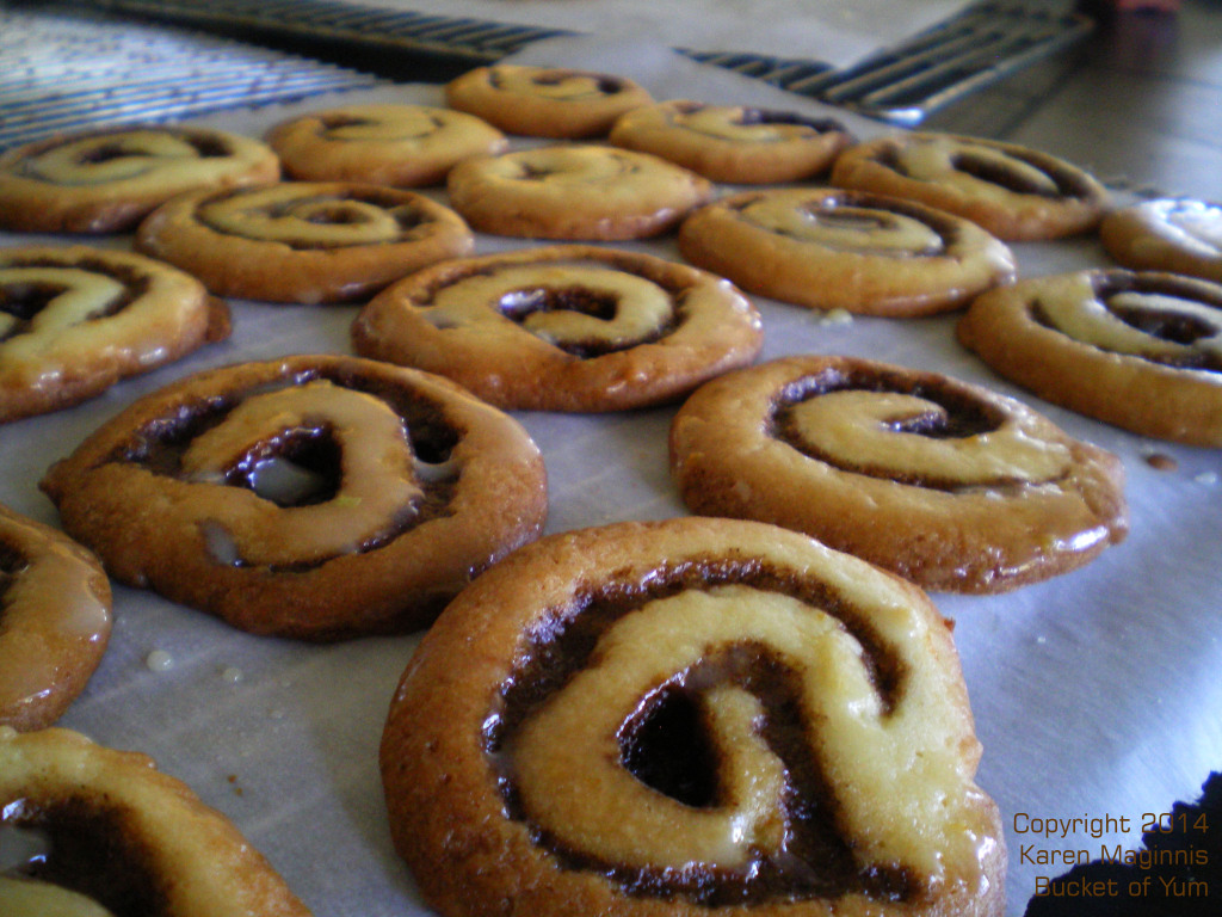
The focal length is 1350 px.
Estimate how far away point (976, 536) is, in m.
0.188
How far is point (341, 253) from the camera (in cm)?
25.4
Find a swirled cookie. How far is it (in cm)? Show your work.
Pixel: (306, 496)
Edge pixels: (53, 496), (544, 492)
Span in the image = sqrt((544 - 53)^2 + (496 - 492)^2) = 491 px
Physical span ≈ 6.8 cm
Depth = focal length * physical span / span in the image = 1350 * 6.8 / 491 = 18.7 cm
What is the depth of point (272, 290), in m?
0.249
